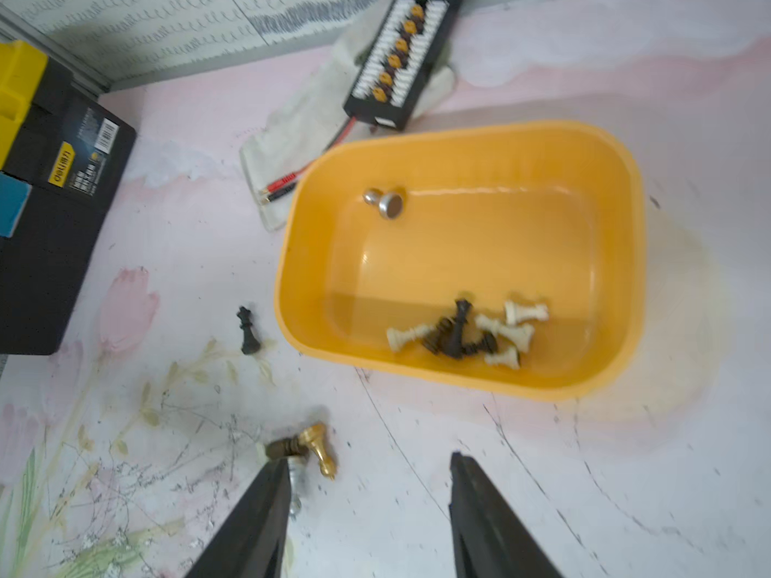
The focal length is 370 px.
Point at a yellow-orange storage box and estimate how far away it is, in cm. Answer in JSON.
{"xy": [294, 290], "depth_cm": 30.8}
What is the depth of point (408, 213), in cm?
33.1
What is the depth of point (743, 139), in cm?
24.7
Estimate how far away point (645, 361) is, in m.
0.239
